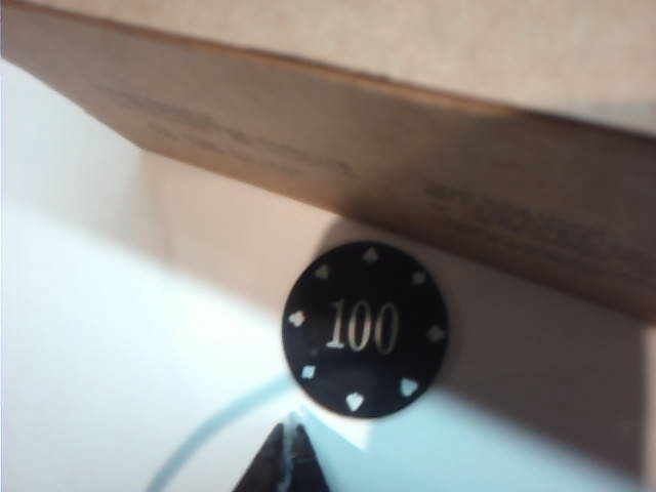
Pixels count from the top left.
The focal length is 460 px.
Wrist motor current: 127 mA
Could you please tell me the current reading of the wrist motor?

127 mA

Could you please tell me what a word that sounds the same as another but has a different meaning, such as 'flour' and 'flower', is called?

A homophone

Is the gap between the fingertips and the rectangular box located at (410,174) smaller than 3 cm? Return JSON.

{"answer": false}

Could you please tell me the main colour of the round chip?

Black

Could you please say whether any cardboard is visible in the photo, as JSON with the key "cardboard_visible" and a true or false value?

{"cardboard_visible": true}

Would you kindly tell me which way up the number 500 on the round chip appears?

The number on the round chip is actually 100, and it appears roughly upright.

